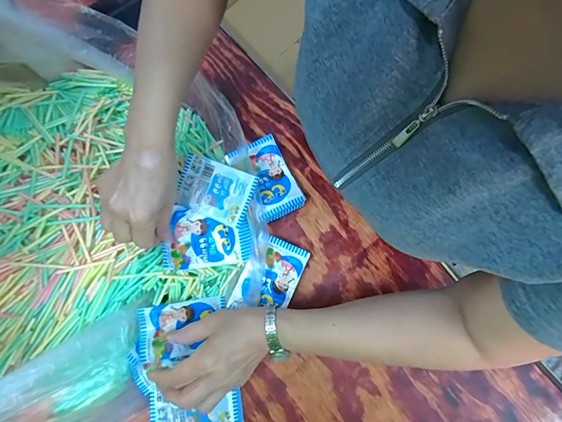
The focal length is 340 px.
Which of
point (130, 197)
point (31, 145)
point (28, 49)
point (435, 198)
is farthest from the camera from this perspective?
point (31, 145)

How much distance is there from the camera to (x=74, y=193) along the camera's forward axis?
41.8cm

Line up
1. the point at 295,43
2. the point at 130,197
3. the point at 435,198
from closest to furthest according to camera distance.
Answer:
1. the point at 435,198
2. the point at 130,197
3. the point at 295,43

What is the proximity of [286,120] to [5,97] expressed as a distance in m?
0.365

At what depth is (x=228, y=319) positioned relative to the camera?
357mm

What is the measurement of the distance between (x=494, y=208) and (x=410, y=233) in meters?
0.062

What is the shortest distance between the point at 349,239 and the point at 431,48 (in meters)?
0.304

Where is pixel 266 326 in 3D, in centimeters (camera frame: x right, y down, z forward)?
(-1.6, 12.2, 36.2)

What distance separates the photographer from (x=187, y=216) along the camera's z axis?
43.0 centimetres

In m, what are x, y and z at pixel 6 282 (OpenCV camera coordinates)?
(-0.312, 0.080, 0.382)

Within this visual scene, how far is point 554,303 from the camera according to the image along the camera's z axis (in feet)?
0.755

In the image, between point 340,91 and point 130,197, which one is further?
point 130,197

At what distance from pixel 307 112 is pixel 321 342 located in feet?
0.730

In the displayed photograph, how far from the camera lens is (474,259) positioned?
0.240m

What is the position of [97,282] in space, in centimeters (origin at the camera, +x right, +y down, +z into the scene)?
(-21.3, 8.3, 39.2)

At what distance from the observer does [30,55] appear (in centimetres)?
38.0

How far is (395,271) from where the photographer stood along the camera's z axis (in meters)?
0.463

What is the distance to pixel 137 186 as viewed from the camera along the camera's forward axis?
33.7 centimetres

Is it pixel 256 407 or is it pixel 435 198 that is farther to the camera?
pixel 256 407

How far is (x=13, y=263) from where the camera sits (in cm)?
37.9

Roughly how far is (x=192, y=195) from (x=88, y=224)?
0.424 feet

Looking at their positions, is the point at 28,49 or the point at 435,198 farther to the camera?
the point at 28,49

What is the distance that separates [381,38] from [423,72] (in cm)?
3.4
